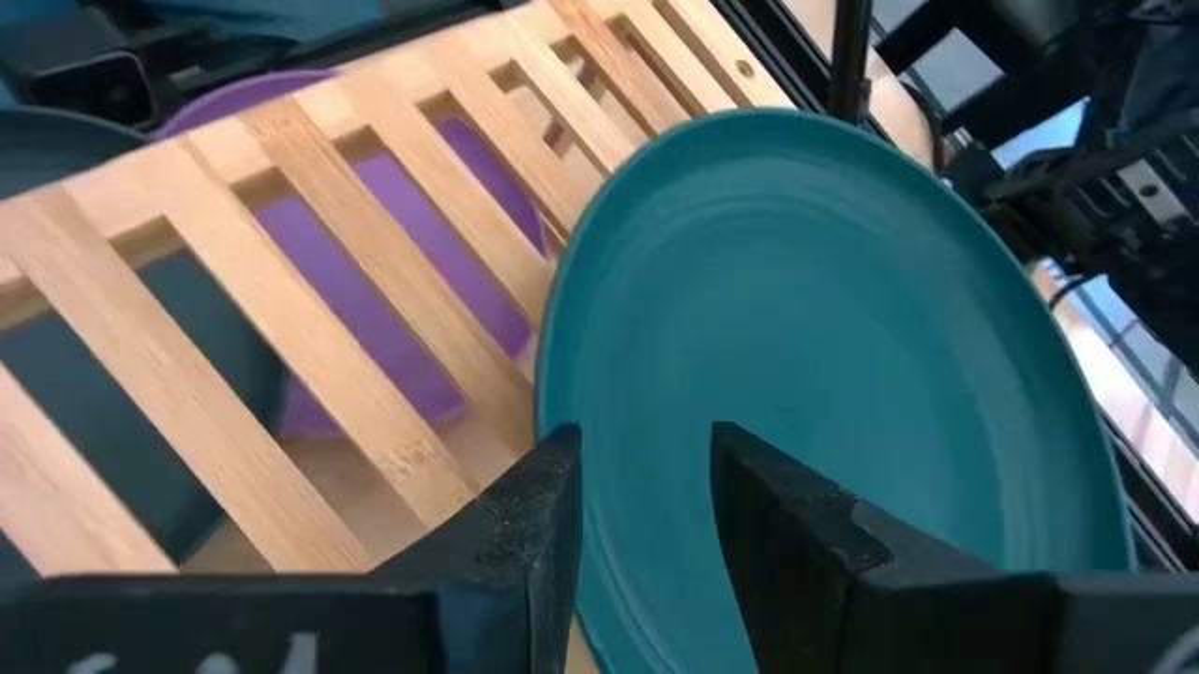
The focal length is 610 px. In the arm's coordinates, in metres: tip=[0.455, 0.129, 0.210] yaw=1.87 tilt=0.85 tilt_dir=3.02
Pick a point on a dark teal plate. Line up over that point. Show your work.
Dark teal plate: pixel (793, 298)
Where the gripper would land: (553, 483)
Offset right in the image ≈ 0.070 m
Offset up in the image ≈ 0.059 m
Image right, in the arm's axes = (cos(yaw), sin(yaw)) = (cos(1.87), sin(1.87)) = (-0.295, 0.956)
Image up, in the arm's axes = (-sin(yaw), cos(yaw)) = (-0.956, -0.295)
Move = offset right · image right + offset up · image up = 0.070 · (-0.295, 0.956) + 0.059 · (-0.956, -0.295) = (-0.077, 0.050) m
Goal = tip + move = (0.455, 0.129) + (-0.077, 0.050) = (0.378, 0.179) m
Length of the move = √((-0.077)² + 0.050²) = 0.092 m
Already lined up (within 0.02 m)? 0.092 ≥ 0.02, so no
